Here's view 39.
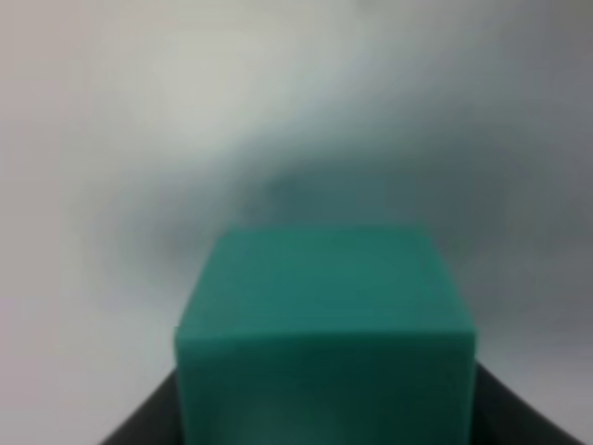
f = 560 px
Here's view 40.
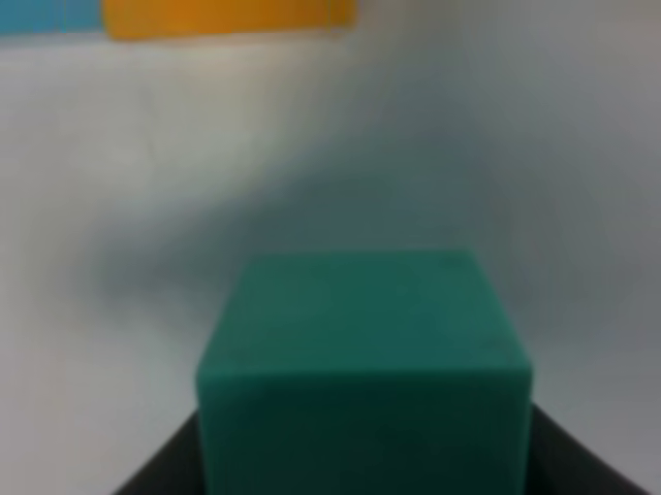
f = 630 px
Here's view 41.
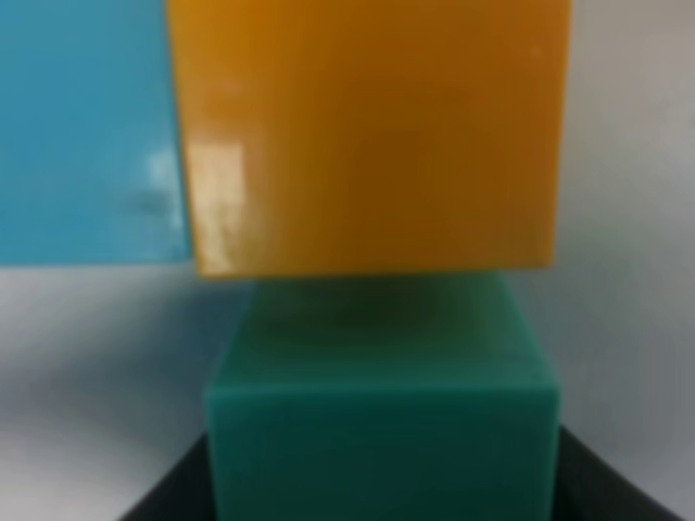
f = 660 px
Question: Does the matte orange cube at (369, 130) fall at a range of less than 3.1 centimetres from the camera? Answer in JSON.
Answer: {"value": false}

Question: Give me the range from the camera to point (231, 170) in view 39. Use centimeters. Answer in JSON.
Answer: {"value_cm": 12.3}

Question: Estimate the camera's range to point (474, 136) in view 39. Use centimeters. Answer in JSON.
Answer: {"value_cm": 11.7}

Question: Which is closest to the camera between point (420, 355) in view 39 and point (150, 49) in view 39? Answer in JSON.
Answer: {"value": "point (420, 355) in view 39"}

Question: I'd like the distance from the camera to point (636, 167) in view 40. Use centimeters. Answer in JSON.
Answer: {"value_cm": 14.2}

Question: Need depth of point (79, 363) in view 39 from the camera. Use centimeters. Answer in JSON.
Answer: {"value_cm": 14.6}

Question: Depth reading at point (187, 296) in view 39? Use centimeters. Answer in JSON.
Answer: {"value_cm": 13.6}

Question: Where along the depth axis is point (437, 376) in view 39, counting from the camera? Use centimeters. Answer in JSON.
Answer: {"value_cm": 7.7}

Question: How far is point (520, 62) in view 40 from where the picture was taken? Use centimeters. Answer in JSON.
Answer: {"value_cm": 13.5}

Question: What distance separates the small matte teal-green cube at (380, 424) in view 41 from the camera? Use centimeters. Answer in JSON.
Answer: {"value_cm": 7.3}

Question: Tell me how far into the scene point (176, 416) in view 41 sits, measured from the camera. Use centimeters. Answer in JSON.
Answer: {"value_cm": 11.4}

